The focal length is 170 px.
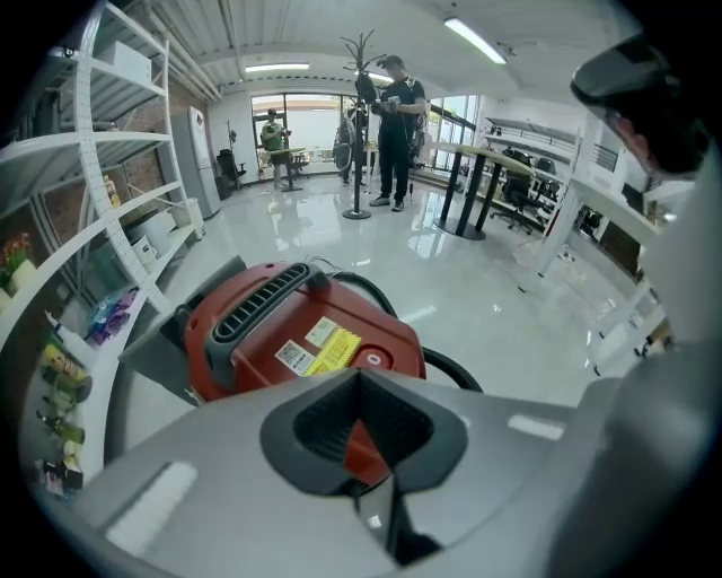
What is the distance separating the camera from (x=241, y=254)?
102.2cm

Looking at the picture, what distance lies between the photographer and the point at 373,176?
3.96 m

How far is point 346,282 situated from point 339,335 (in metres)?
0.66

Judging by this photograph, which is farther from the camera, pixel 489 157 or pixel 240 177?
pixel 240 177

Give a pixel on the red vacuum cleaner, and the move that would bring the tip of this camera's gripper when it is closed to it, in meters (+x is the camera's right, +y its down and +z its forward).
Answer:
[296,340], offset (-0.066, -0.007, 0.039)

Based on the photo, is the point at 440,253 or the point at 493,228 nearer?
the point at 440,253

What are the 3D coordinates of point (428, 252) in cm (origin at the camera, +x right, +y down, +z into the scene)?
(46.2, -25.6, 108.9)

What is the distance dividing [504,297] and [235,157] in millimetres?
5504

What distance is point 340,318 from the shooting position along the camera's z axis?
0.17 metres

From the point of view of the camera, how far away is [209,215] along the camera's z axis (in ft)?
5.52

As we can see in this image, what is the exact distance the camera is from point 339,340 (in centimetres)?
15.6

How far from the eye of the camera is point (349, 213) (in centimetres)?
156.2

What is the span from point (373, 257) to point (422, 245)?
1.352 ft

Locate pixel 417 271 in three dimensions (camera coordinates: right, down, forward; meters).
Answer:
(0.324, -0.104, 0.913)

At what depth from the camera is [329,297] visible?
195mm

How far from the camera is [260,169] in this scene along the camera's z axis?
348.0cm

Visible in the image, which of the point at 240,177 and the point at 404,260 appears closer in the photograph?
the point at 404,260

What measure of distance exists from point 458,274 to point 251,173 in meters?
5.07
